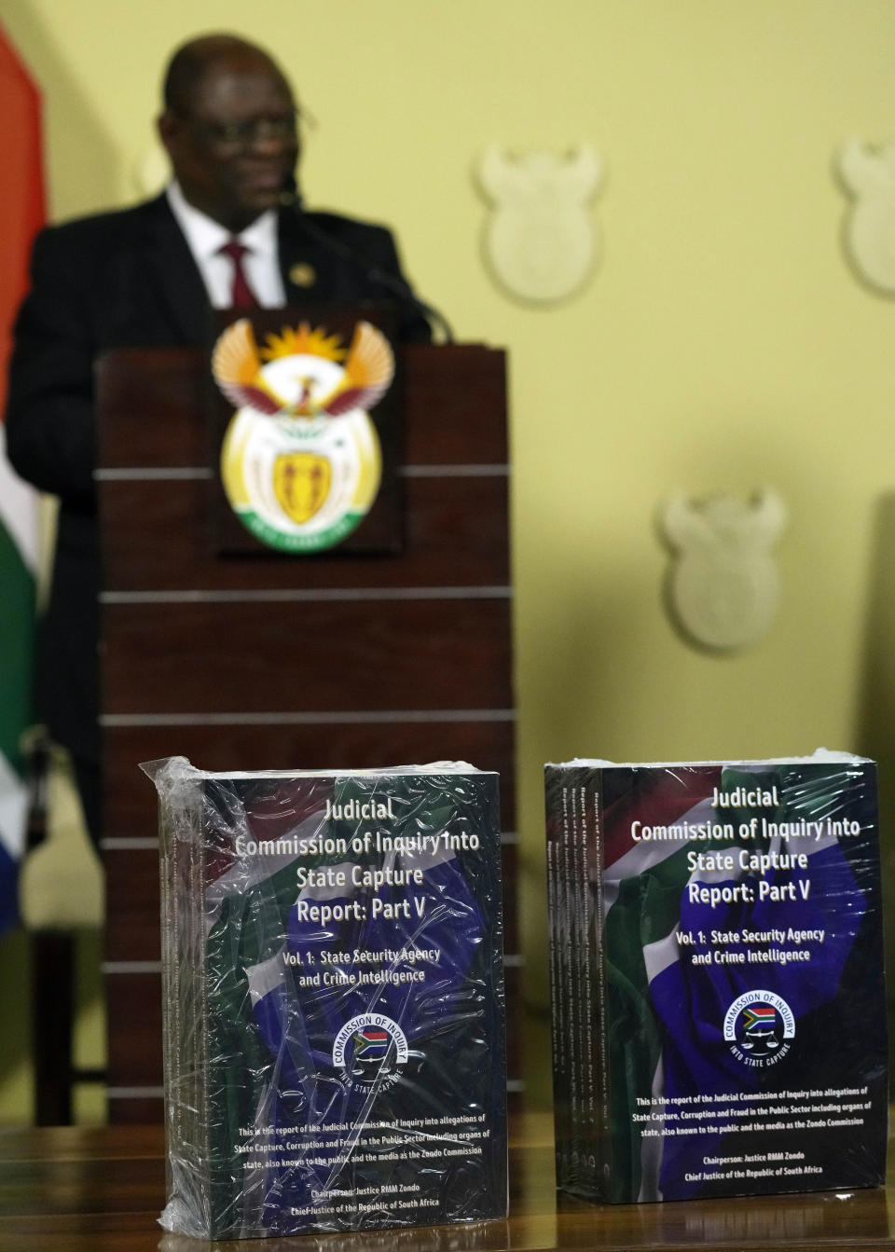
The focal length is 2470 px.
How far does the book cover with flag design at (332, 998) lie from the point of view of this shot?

Approx. 1.72m

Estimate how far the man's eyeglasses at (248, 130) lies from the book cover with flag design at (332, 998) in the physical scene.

Approx. 1.97m

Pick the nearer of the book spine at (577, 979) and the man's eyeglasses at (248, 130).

The book spine

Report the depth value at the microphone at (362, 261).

Approx. 3.19m

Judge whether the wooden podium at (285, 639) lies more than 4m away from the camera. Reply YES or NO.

NO

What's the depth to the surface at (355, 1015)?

Approx. 1.72m

